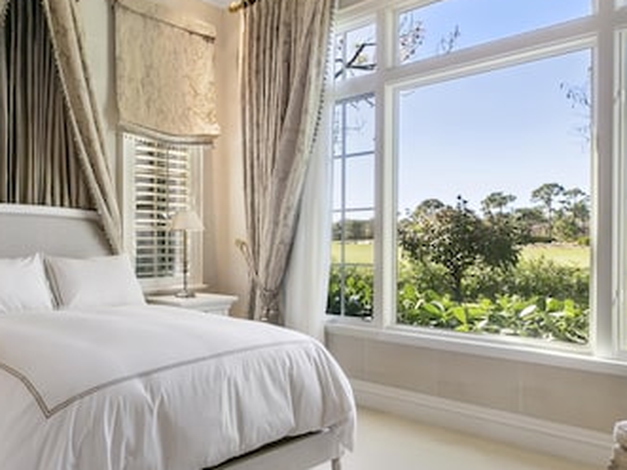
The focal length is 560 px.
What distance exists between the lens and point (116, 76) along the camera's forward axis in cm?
409

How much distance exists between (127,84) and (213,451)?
3100 millimetres

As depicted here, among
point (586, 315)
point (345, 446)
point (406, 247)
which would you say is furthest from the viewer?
point (406, 247)

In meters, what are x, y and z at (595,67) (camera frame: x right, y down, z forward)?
(1.48, -0.90, 3.36)

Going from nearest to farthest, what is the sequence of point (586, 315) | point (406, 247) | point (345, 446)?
point (345, 446), point (586, 315), point (406, 247)

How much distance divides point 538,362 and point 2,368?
112 inches

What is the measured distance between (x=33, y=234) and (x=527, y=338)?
3137mm

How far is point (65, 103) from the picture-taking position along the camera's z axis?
357 cm

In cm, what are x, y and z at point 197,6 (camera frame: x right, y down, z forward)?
(-102, -197, 479)

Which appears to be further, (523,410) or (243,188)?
(243,188)

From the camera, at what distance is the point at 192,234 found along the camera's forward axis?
4667 mm

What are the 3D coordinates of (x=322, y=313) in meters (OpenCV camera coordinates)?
(0.04, 0.60, 4.23)

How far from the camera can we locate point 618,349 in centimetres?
323

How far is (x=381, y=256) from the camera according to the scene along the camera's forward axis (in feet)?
13.4

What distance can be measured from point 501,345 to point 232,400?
2035 millimetres

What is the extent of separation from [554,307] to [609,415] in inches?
24.8

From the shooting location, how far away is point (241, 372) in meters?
2.14

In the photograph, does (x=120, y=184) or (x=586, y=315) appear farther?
(x=120, y=184)

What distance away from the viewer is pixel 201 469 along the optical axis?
76.9 inches

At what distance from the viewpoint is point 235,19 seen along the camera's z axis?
4926 millimetres

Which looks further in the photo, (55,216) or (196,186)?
(196,186)

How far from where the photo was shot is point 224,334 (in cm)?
235

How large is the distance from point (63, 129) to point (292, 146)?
1674 mm
